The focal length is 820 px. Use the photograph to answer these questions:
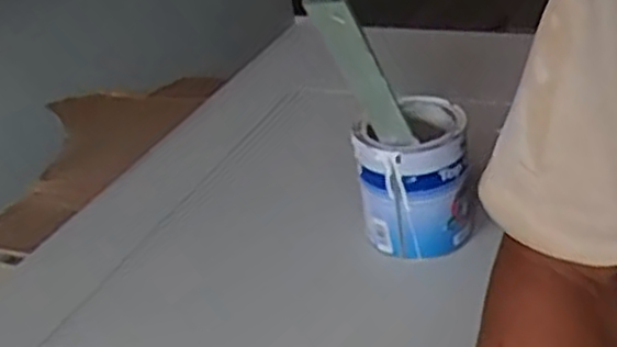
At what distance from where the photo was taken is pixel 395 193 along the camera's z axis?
761mm

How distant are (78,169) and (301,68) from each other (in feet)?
1.089

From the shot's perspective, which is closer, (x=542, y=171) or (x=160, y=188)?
(x=542, y=171)

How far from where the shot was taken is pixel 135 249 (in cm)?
89.8

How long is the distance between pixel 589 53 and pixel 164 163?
72.6 centimetres

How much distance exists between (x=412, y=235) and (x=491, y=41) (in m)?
0.723

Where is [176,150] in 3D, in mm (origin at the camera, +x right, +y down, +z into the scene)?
(-162, -28, 1033)

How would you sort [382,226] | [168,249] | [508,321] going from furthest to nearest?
[168,249]
[382,226]
[508,321]

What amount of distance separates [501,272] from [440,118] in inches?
14.05

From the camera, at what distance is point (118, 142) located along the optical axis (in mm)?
1191

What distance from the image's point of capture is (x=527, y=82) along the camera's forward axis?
1.273ft

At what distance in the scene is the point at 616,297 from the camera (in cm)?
45.9

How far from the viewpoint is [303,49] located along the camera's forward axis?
1184 mm

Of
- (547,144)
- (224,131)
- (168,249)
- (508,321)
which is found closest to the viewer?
(547,144)

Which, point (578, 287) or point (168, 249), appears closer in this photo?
point (578, 287)

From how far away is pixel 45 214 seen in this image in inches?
42.63

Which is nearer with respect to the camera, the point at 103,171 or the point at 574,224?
the point at 574,224

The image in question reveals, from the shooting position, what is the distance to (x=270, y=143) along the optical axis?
1060 mm

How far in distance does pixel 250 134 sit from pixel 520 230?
654 millimetres

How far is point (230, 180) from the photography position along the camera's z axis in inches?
39.87

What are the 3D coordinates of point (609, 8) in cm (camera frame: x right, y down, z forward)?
(12.3, -6.7, 32.4)

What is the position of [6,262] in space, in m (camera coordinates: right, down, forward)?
(-0.356, 0.105, 1.015)

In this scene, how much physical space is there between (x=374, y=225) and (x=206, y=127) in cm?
34.9
